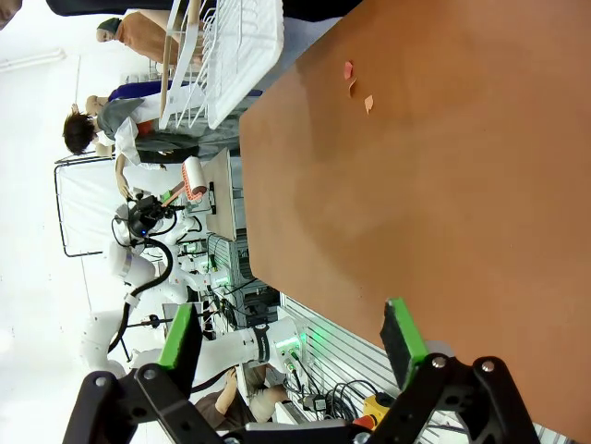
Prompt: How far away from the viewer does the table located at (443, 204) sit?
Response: 15.7 in.

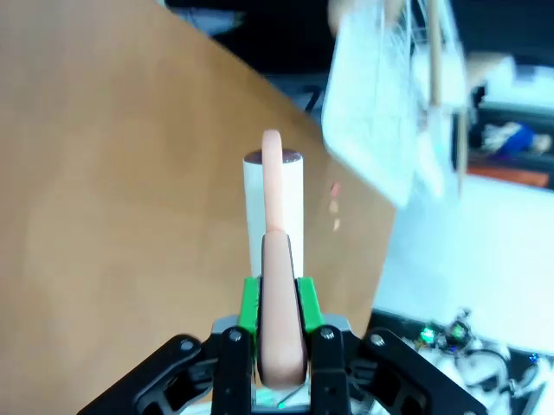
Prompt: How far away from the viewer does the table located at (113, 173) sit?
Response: 13.2 in.

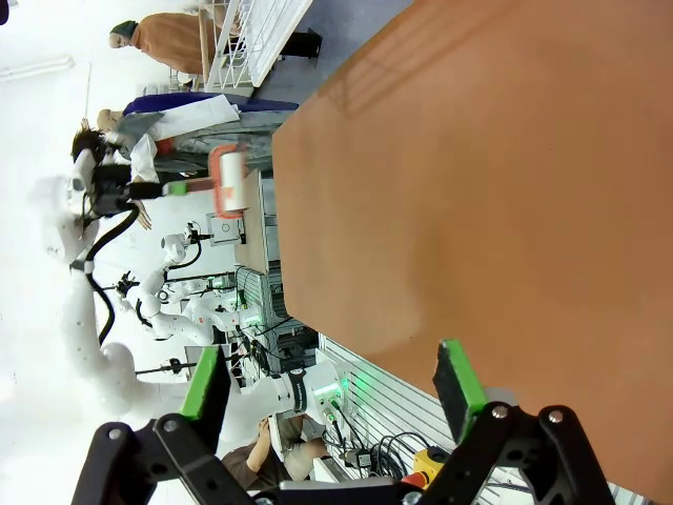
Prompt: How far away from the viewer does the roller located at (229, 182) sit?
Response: 25.8 in.

